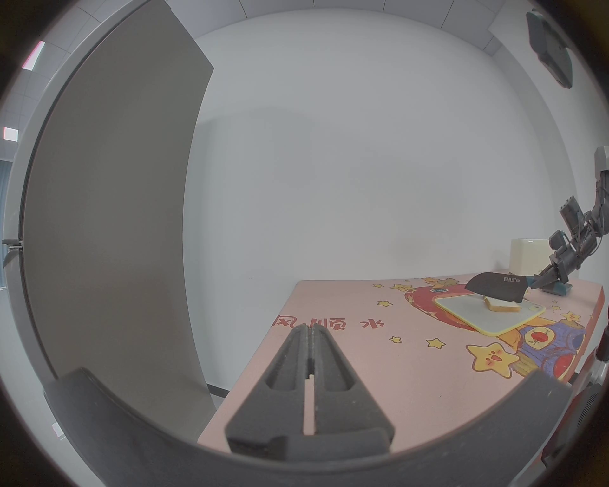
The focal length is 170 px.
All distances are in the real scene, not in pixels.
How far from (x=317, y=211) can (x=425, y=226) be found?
16.86 inches

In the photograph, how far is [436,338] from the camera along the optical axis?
0.181m

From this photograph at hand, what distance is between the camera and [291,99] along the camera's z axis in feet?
1.907

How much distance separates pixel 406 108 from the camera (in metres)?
0.542

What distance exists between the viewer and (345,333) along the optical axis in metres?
0.226

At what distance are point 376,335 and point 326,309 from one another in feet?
0.408

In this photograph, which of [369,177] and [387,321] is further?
[369,177]

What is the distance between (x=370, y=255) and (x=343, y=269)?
11.0 cm

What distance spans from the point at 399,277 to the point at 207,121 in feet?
3.578

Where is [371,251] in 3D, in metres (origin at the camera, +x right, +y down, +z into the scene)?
(0.239, 0.035, 0.568)

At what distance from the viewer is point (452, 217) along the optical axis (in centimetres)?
53.9

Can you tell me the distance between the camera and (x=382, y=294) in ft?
1.339

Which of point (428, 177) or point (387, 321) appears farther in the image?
point (428, 177)

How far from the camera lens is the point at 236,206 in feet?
1.989

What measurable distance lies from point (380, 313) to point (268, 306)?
42.8 centimetres

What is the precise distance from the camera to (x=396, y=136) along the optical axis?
0.552 m

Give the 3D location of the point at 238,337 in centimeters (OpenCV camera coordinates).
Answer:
(-27.6, 39.7, 60.3)

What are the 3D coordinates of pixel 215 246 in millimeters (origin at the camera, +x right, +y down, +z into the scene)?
(-353, 17, 614)

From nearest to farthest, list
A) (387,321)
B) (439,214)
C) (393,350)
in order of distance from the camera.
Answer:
(393,350) → (387,321) → (439,214)

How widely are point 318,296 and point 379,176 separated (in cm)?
48.3

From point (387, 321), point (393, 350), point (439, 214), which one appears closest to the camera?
point (393, 350)

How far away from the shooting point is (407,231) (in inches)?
21.93
